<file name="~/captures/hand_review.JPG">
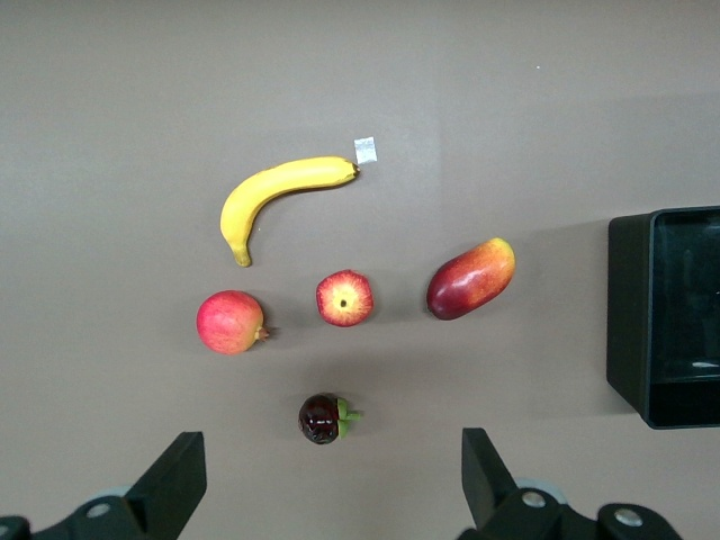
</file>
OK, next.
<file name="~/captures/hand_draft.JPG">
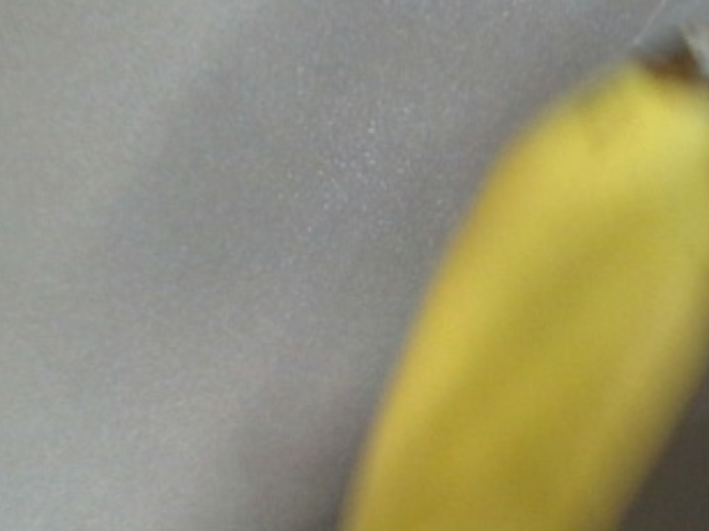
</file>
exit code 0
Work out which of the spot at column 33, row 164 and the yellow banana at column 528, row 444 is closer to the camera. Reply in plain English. It's the yellow banana at column 528, row 444.
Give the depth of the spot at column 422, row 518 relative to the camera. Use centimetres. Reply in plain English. 13.3cm or so.
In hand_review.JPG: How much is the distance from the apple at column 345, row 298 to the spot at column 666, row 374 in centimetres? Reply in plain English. They're about 43.6cm apart.
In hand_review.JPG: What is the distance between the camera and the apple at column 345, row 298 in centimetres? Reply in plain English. Around 49.7cm.
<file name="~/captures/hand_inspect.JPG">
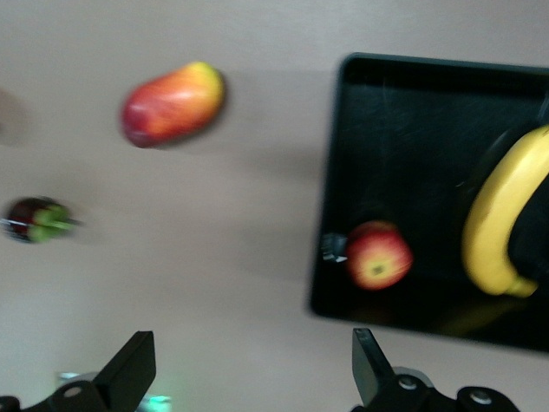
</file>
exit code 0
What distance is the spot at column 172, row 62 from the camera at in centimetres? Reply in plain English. Depth: 37.0cm.
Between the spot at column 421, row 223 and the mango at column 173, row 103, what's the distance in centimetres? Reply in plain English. That's roughly 30.0cm.
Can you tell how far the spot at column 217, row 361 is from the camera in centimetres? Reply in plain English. 51.5cm, roughly.
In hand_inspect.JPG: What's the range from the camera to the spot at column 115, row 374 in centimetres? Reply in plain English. Around 11.5cm.
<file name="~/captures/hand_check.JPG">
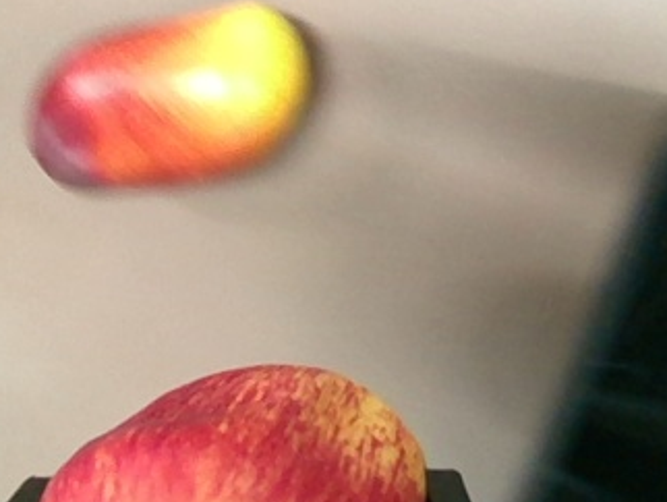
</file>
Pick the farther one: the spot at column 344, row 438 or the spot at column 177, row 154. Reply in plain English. The spot at column 177, row 154 is deeper.
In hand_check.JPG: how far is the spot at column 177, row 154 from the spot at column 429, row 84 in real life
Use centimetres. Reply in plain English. 9.9cm or so.
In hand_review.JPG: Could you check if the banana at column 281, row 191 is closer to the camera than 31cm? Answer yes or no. No
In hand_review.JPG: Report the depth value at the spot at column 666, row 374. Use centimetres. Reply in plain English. About 56.8cm from the camera.
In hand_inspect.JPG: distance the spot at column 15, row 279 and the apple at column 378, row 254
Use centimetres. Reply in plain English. roughly 55.2cm
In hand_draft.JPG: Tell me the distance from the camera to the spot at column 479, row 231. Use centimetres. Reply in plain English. Somewhere near 14.1cm.
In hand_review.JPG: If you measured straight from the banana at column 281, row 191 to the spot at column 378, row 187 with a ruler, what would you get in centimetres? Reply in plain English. ~11.8cm
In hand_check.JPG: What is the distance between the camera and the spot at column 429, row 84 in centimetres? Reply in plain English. The spot at column 429, row 84 sits about 30.3cm away.
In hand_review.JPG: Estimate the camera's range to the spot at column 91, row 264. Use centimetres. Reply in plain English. The depth is 56.4cm.
